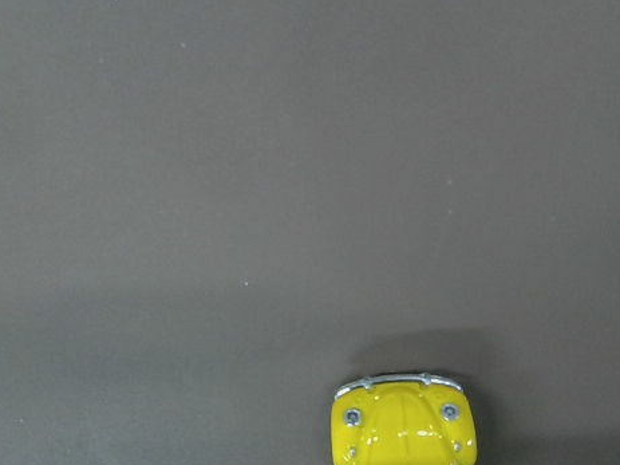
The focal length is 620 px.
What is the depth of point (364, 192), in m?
0.196
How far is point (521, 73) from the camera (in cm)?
18.1
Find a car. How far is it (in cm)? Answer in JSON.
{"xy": [405, 442], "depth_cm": 20.0}
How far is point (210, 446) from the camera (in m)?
0.233
